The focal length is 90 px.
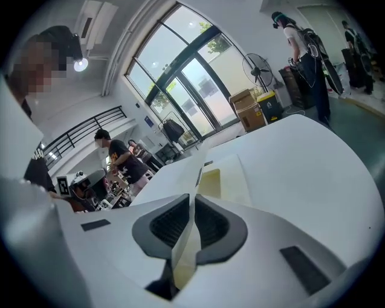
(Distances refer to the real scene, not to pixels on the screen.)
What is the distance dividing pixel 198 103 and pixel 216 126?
0.942 metres

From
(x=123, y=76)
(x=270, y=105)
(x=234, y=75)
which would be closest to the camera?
(x=270, y=105)

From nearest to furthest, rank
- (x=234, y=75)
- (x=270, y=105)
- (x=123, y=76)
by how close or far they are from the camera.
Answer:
(x=270, y=105) → (x=234, y=75) → (x=123, y=76)

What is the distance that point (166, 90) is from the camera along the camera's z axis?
2.699m

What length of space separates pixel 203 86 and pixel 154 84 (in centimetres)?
183.2

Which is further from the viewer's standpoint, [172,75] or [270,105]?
[172,75]

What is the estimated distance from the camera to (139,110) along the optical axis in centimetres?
321.0

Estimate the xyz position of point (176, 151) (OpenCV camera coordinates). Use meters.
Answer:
(-0.655, -0.088, 3.787)

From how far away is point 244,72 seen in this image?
5.437ft

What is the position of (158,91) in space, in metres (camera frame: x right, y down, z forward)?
(-1.217, -2.232, 2.785)

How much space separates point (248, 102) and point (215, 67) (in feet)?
4.382

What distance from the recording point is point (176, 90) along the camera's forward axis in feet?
8.599

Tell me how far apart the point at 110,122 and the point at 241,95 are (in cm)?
483.8

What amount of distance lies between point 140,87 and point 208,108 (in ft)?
9.641

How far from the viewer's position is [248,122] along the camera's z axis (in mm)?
1739

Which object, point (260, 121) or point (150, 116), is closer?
point (260, 121)

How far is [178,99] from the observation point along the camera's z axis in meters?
2.799

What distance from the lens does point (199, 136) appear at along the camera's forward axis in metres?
3.335

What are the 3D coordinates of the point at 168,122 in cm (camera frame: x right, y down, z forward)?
(-80.9, -103.2, 283.9)

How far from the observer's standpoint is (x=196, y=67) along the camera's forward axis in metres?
1.993

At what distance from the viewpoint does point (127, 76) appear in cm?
271.0

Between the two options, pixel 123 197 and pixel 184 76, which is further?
pixel 184 76

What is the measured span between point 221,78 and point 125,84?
363.9 cm
